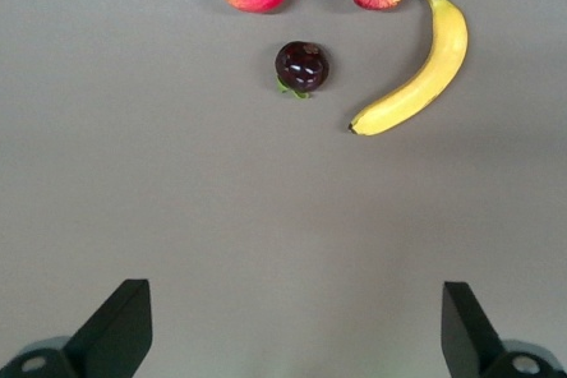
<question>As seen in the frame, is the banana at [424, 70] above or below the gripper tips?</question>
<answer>above</answer>
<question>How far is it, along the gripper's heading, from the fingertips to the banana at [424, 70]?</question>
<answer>approximately 41.1 centimeters</answer>
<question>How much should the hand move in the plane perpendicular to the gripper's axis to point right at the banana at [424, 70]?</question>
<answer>right 12.1 centimeters, up 8.3 centimeters</answer>
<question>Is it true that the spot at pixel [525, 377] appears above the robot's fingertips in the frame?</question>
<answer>no</answer>
